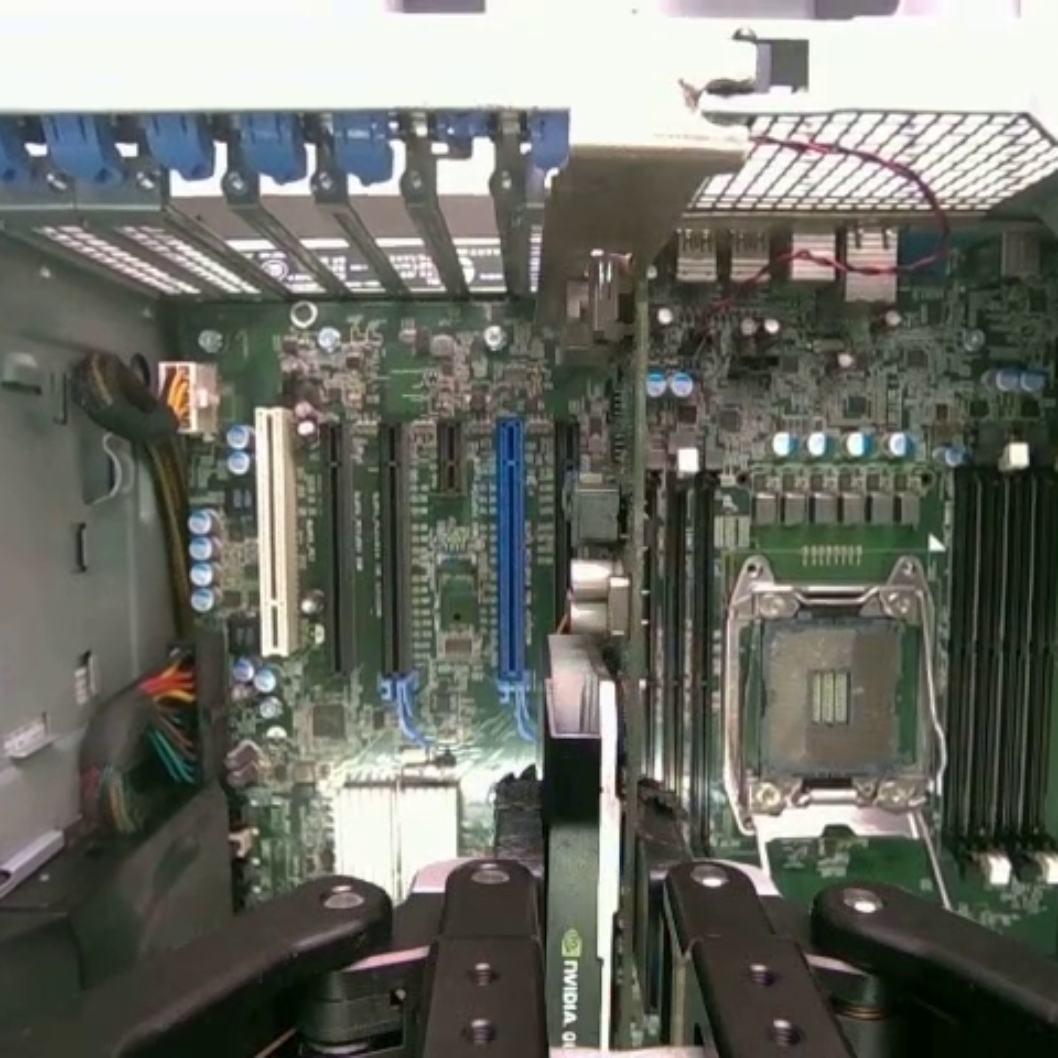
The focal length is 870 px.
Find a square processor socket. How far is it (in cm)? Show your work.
Location: (832, 695)
Endpoints: (832, 585), (832, 823)
Size in pixels = 823 − 585 = 238 px
True size ≈ 8.6 cm
Distance from the camera = focal length × true size / size in pixels = 870 × 8.6 / 238 = 31.4 cm
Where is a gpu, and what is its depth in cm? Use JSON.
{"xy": [583, 827], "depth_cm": 12.5}
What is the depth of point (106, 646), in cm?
26.8
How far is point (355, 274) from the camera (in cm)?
27.1
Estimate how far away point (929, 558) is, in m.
0.313
